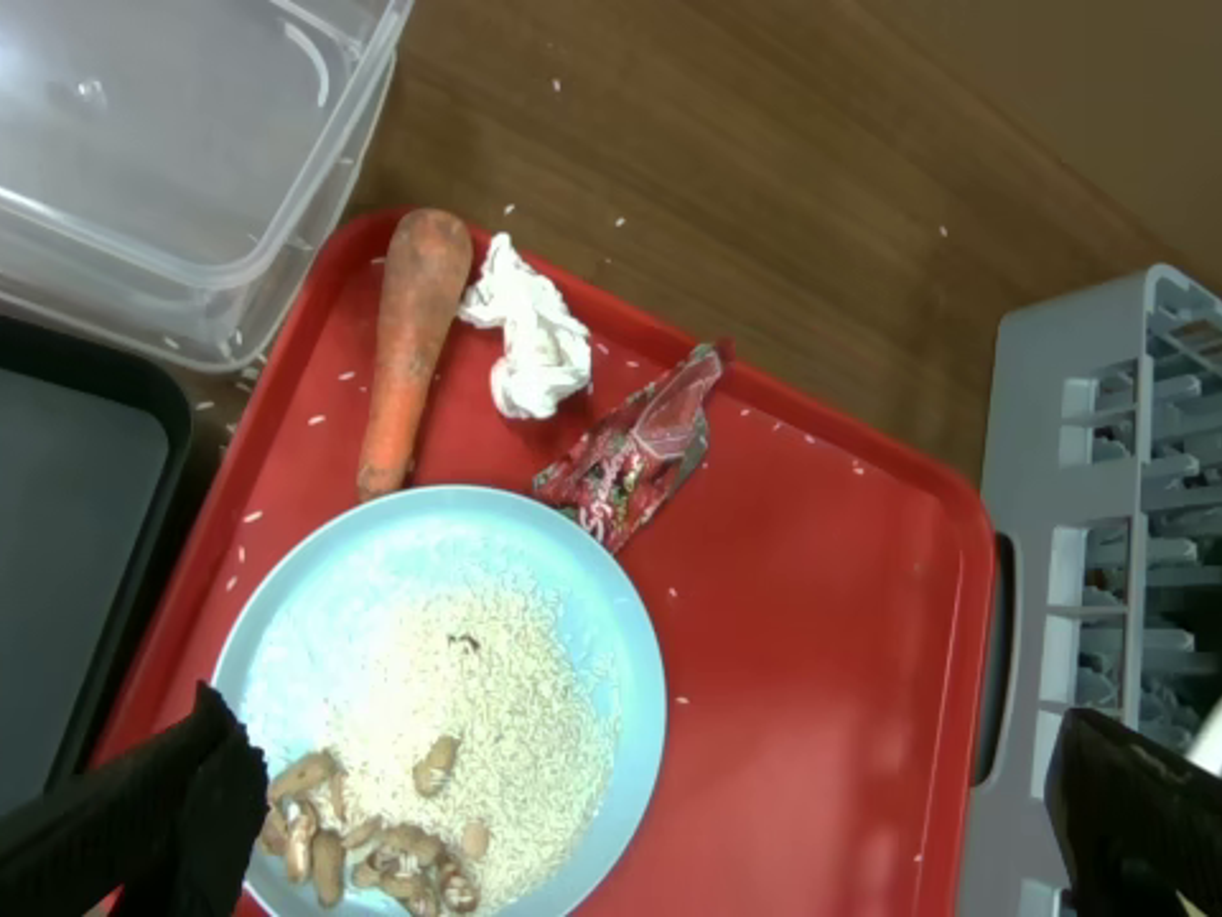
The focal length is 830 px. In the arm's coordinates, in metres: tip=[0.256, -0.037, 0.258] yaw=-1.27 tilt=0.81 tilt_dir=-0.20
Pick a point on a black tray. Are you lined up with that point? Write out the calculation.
Black tray: at (11, 424)
Spot straight below the gripper: (345, 682)
Gap right in the picture ≈ -0.123 m
Gap up in the picture ≈ 0.089 m
Picture right, in the arm's axes = (cos(yaw), sin(yaw)) = (cos(-1.27), sin(-1.27)) = (0.296, -0.955)
Picture up, in the arm's axes = (-sin(yaw), cos(yaw)) = (0.955, 0.296)
Move = gap right · picture right + gap up · picture up = -0.123 · (0.296, -0.955) + 0.089 · (0.955, 0.296) = (0.049, 0.144) m
Goal = tip + move = (0.256, -0.037) + (0.049, 0.144) = (0.305, 0.107) m
Length of the move = √(0.049² + 0.144²) = 0.152 m
Lined up (within 0.02 m)? 0.152 ≥ 0.02, so no
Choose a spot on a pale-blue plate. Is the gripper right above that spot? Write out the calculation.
Pale-blue plate: at (469, 520)
Spot straight below the gripper: (345, 682)
Gap right in the picture ≈ 0.044 m
Gap up in the picture ≈ 0.067 m
Picture right, in the arm's axes = (cos(yaw), sin(yaw)) = (cos(-1.27), sin(-1.27)) = (0.296, -0.955)
Picture up, in the arm's axes = (-sin(yaw), cos(yaw)) = (0.955, 0.296)
Move = gap right · picture right + gap up · picture up = 0.044 · (0.296, -0.955) + 0.067 · (0.955, 0.296) = (0.077, -0.022) m
Goal = tip + move = (0.256, -0.037) + (0.077, -0.022) = (0.333, -0.059) m
Length of the move = √(0.077² + (-0.022)²) = 0.080 m
Lined up (within 0.02 m)? 0.080 ≥ 0.02, so no
